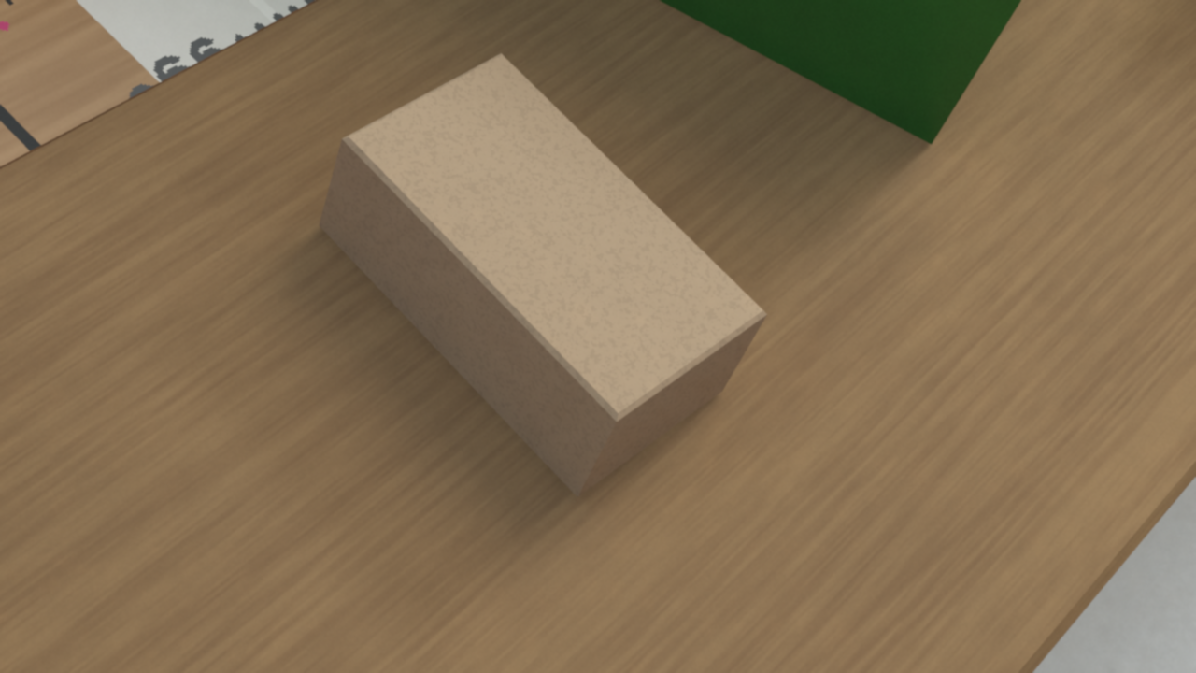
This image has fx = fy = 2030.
Report the depth value at the box near (537,269). Measure in millimetres.
Answer:
339 mm
Of the two, the spot at pixel (749,637) and the spot at pixel (929,139), which is closest to the camera?
Answer:
the spot at pixel (749,637)
Along the viewing direction, how far away is the spot at pixel (376,324) (millimetres)?
Answer:
356 mm
Can you tell if the spot at pixel (534,347) is more than 180 mm away from the camera?
Answer:
yes
Find the distance between the spot at pixel (729,178) and the camera. Measure in millimetres.
Answer:
399 mm
What depth does the camera see the spot at pixel (411,283) at (millimetres)?
Answer:
351 mm
From this vantage point, how far off is the spot at pixel (404,282) (millimetres)?
Answer:
353 mm
What distance separates the box near (537,269) from the spot at pixel (376,324) (millimetres)?
Answer:
35 mm
